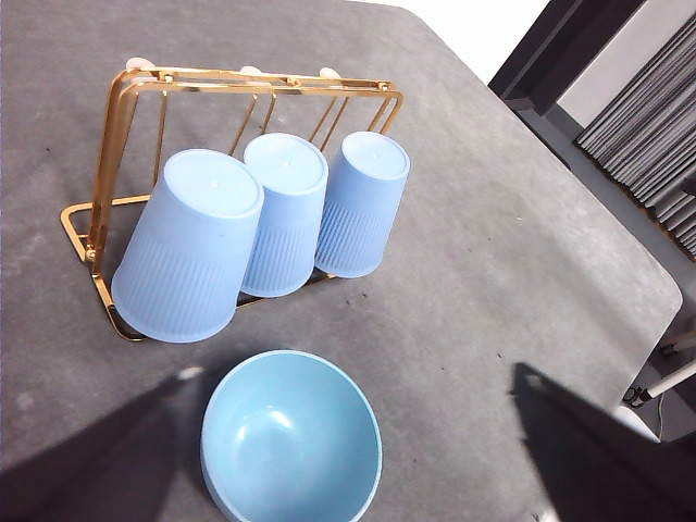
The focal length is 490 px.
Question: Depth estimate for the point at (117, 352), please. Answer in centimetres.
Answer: 35.1cm

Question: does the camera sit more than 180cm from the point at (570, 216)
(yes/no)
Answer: no

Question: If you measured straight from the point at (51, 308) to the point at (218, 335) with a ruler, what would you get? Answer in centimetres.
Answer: 11.6cm

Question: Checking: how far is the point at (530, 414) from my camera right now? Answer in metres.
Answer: 0.110m

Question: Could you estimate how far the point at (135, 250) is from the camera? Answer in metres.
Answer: 0.295m

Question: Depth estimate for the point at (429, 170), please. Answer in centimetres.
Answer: 70.7cm

